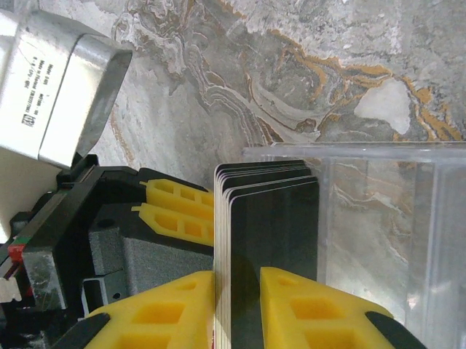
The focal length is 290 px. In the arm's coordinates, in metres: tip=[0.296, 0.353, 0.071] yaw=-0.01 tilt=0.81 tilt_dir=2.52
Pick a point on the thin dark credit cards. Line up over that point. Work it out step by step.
Thin dark credit cards: pixel (276, 219)
Going straight down, the gripper lands at: (237, 282)
Offset right in the picture ≈ 0.007 m
Offset up in the picture ≈ 0.020 m
Picture right, in the arm's axes = (cos(yaw), sin(yaw)) = (cos(-0.01), sin(-0.01)) = (1.000, -0.010)
Picture up, in the arm's axes = (-sin(yaw), cos(yaw)) = (0.010, 1.000)
Move = offset right × picture right + offset up × picture up = 0.007 × (1.000, -0.010) + 0.020 × (0.010, 1.000) = (0.007, 0.020) m
Goal = tip + move = (0.296, 0.353) + (0.007, 0.020) = (0.303, 0.373) m
Length of the move = √(0.007² + 0.020²) = 0.021 m
Lined up before moving (within 0.02 m)? 0.021 ≥ 0.02, so no
